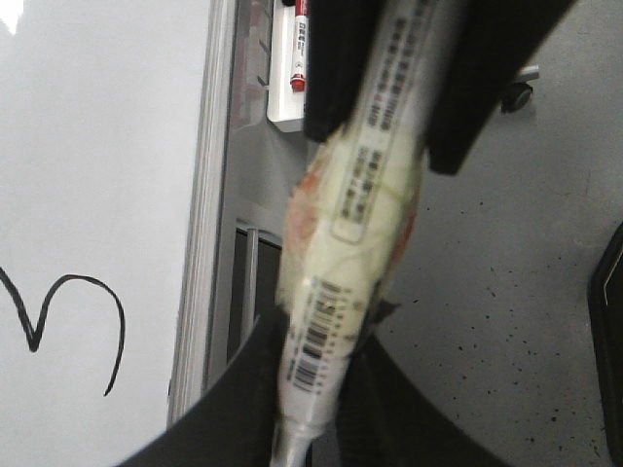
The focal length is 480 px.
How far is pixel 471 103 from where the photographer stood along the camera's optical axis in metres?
0.07

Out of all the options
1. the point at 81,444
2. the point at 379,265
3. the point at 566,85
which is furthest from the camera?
the point at 566,85

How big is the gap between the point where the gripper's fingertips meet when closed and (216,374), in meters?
0.20

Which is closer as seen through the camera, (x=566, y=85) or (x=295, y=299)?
(x=295, y=299)

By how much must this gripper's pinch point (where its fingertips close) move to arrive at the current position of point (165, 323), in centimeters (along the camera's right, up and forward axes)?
(-8.3, -2.9, 15.9)

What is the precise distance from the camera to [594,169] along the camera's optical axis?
38.71 inches

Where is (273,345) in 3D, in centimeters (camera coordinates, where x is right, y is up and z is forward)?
(-0.8, -2.6, 9.6)

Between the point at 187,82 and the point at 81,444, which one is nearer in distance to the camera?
the point at 81,444

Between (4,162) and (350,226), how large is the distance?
0.23 metres

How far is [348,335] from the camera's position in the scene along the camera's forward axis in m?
0.09

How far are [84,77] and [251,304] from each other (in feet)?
0.71

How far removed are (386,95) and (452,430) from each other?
0.05 m

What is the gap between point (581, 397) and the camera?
34.69 inches

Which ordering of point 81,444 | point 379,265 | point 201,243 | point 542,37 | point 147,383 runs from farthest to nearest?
point 201,243
point 147,383
point 81,444
point 379,265
point 542,37

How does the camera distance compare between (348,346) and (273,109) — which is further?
(273,109)

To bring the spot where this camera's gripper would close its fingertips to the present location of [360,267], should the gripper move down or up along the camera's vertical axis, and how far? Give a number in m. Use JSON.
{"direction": "up", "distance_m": 0.024}

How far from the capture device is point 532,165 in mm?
1033

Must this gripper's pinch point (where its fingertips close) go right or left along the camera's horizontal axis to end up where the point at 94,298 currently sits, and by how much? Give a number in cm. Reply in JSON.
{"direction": "left", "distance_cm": 11.4}

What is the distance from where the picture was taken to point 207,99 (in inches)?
12.47

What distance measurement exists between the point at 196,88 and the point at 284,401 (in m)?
0.26

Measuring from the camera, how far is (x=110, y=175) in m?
0.27

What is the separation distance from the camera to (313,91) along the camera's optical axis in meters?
0.08

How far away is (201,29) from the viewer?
32.7 cm

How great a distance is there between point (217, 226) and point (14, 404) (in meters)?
0.14

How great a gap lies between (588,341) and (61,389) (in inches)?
36.67

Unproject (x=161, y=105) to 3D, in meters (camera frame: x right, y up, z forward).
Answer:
(-0.094, 0.067, 0.299)

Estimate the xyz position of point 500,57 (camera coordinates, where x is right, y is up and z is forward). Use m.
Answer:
(0.026, 0.021, 0.066)
